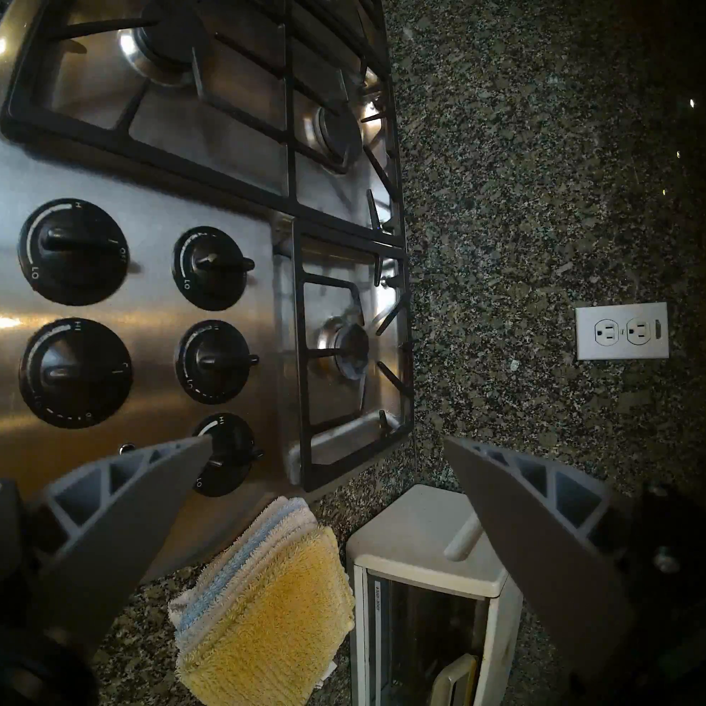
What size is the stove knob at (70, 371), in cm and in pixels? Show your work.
True span ≈ 6.7 cm
Edges: (24, 354), (128, 393)
Span in pixels = √((128 − 24)² + (393 − 354)²) = 111 px
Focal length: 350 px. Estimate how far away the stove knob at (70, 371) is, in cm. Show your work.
Depth = focal length × true span / span in pixels = 350 × 6.7 / 111 = 21.1 cm
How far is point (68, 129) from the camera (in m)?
0.177
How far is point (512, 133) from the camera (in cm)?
45.9
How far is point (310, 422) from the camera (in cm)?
34.3
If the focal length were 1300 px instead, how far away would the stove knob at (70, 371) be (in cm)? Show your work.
Depth = focal length × true span / span in pixels = 1300 × 6.7 / 111 = 78.5 cm
